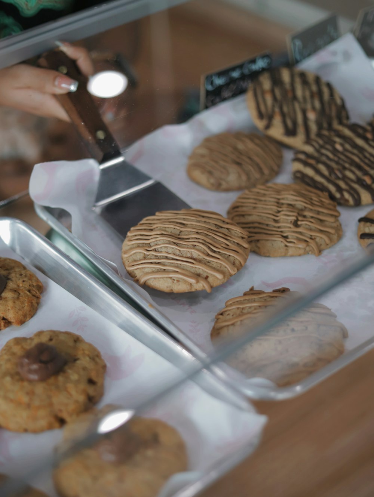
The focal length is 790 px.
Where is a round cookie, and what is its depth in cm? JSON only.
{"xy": [282, 339], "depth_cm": 48.7}
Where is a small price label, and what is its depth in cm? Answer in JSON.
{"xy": [231, 80], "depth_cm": 76.1}
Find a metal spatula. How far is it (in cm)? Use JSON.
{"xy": [115, 171], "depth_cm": 67.7}
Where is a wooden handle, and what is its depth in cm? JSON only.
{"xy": [82, 108], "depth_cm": 64.7}
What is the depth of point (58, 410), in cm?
49.6
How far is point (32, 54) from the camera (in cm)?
61.9
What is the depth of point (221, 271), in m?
0.59
